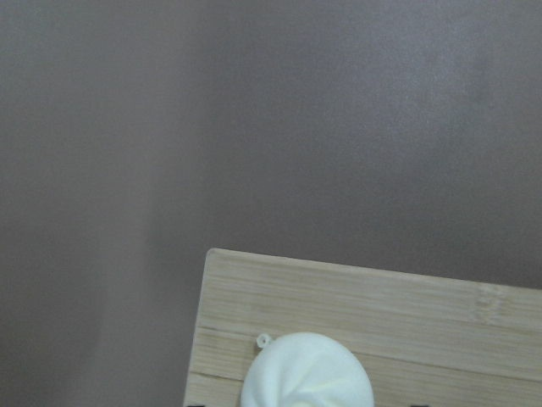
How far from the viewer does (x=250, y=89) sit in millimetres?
241

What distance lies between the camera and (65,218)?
243 millimetres

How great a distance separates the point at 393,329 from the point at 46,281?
204mm

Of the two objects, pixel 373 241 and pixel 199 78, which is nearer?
pixel 373 241

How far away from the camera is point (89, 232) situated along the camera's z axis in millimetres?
240

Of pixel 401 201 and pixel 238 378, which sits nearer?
pixel 238 378

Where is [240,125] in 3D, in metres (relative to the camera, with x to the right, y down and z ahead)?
(-0.019, -0.046, 0.239)

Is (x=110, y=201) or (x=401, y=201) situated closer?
(x=401, y=201)

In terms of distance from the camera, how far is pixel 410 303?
0.641 ft

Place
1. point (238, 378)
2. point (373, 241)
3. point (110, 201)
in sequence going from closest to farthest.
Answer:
1. point (238, 378)
2. point (373, 241)
3. point (110, 201)

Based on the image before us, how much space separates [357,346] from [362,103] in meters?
0.14

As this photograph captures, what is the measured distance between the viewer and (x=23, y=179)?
251 millimetres

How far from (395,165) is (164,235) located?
14.1cm

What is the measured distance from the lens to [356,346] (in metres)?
0.20

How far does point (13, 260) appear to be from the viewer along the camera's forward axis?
0.24 m

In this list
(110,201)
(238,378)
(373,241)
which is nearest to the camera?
(238,378)

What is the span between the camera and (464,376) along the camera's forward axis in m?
0.19

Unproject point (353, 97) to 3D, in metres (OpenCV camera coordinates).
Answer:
(0.048, -0.062, 0.233)

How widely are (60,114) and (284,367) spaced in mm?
210

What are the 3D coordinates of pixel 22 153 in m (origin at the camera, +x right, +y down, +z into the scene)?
(-0.162, -0.031, 0.254)

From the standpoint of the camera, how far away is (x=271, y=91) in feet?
0.79

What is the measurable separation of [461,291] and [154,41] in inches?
9.20

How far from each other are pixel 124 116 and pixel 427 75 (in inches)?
7.34
